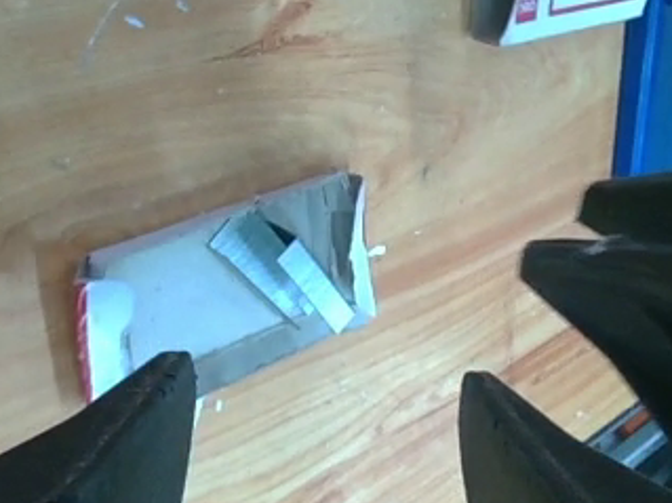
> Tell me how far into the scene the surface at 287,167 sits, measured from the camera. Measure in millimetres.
200 millimetres
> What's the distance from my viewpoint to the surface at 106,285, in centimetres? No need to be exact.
16 centimetres
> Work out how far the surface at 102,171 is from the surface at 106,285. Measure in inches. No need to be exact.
1 inch
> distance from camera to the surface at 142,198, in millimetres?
176 millimetres
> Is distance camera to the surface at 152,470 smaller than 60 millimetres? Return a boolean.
false
